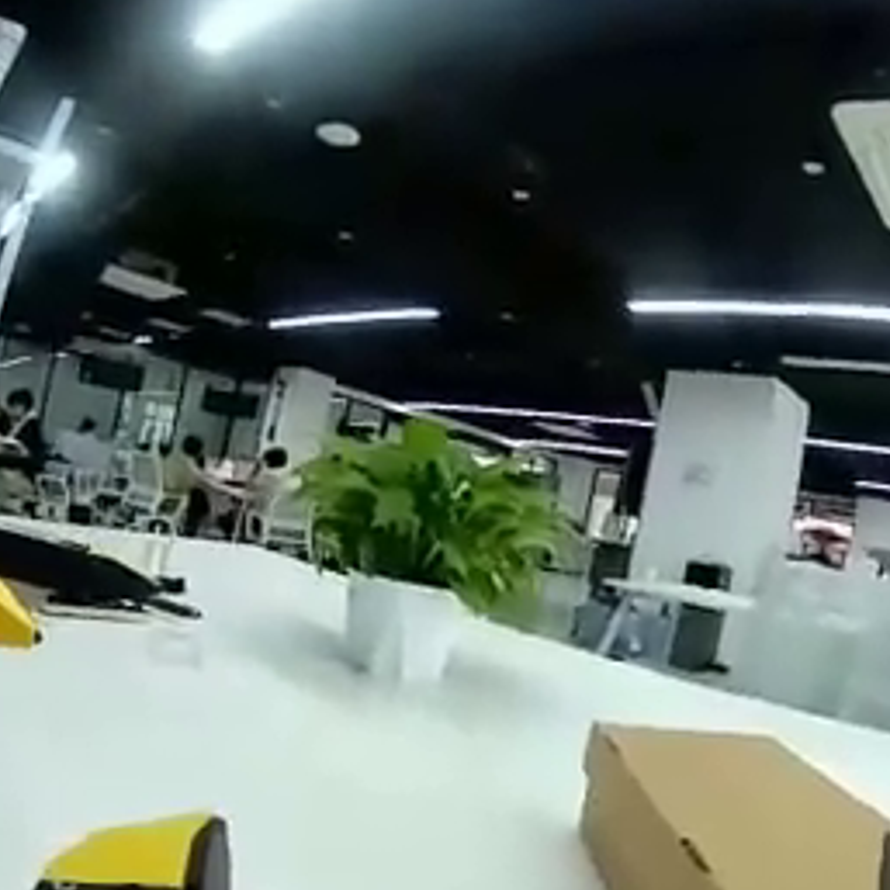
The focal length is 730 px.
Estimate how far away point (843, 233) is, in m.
3.03
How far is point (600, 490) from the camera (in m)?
5.44
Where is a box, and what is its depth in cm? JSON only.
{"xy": [739, 867], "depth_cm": 30.2}
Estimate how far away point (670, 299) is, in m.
4.27
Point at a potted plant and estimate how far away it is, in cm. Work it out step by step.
Position in the image: (431, 528)
Edges: (349, 572), (552, 504)
Apparent size = √((552 - 349)² + (572 - 504)²) = 214 px
True size ≈ 27.0 cm
Depth = focal length · true size / apparent size = 730 · 27.0 / 214 = 92.1 cm
